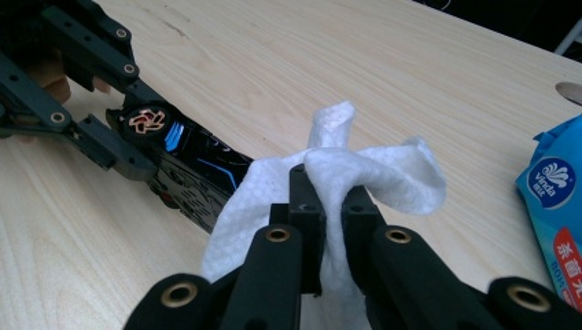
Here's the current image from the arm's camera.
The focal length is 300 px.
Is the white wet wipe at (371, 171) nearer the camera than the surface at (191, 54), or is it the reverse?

white wet wipe at (371, 171)

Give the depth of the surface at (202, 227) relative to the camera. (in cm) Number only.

18

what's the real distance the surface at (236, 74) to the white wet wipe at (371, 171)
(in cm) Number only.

23

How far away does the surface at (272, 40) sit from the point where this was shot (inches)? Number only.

13

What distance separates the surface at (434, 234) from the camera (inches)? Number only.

7

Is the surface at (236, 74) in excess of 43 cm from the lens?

No

